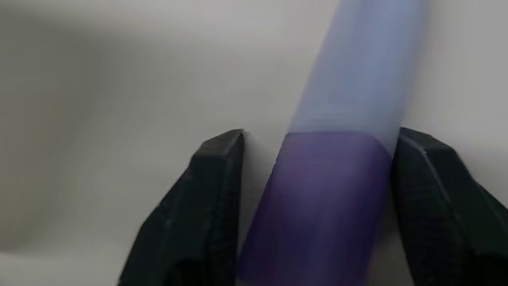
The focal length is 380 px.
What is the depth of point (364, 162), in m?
0.082
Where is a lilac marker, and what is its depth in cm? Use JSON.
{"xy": [307, 245], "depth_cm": 7.7}
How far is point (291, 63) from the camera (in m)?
0.112
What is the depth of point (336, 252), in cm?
7.6
